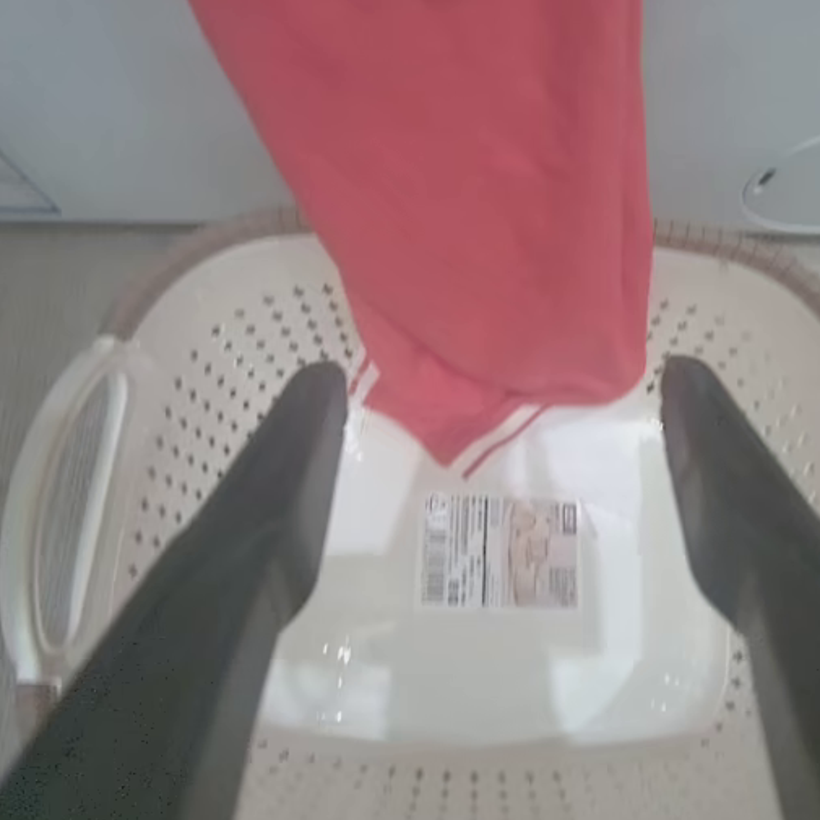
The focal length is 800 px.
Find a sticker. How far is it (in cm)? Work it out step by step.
Location: (497, 541)
Opposite edges: (419, 552), (577, 552)
Apparent span = 577 - 419 = 158 px
Real span ~ 8.6 cm
Distance from the camera = focal length * real span / apparent span = 800 * 8.6 / 158 = 43.5 cm
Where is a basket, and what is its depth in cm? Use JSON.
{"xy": [510, 749], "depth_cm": 39.2}
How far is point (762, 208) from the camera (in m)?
0.46
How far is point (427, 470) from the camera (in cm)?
44.9
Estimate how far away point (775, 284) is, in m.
0.34
